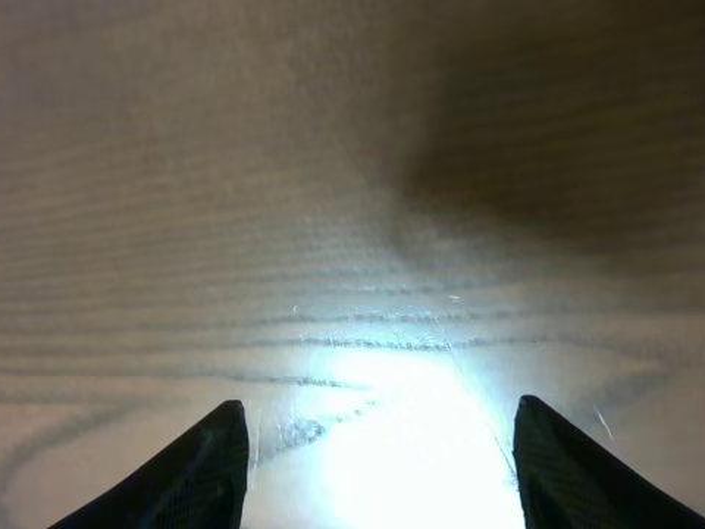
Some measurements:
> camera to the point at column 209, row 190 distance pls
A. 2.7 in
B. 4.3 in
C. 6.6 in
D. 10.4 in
C. 6.6 in
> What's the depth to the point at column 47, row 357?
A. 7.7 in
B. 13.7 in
A. 7.7 in
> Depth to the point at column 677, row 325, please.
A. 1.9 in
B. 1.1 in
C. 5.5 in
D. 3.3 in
C. 5.5 in
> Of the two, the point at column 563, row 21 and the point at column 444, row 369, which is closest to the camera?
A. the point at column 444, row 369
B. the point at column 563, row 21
B. the point at column 563, row 21
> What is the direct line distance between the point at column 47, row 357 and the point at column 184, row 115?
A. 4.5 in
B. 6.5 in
A. 4.5 in
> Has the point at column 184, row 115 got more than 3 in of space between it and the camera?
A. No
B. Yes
B. Yes
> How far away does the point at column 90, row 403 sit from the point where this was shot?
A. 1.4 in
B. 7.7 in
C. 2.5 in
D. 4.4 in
B. 7.7 in
